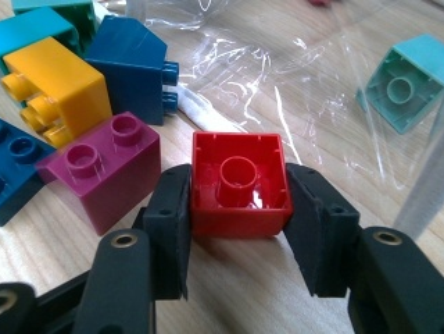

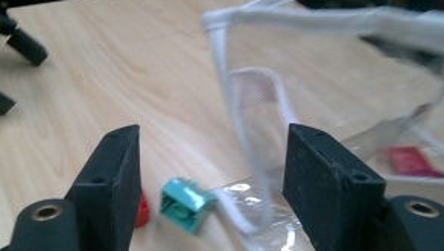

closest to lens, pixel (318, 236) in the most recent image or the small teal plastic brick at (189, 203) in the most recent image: pixel (318, 236) in the most recent image
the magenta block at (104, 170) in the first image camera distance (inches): 3.6
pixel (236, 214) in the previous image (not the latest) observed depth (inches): 3.3
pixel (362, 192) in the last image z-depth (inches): 2.9
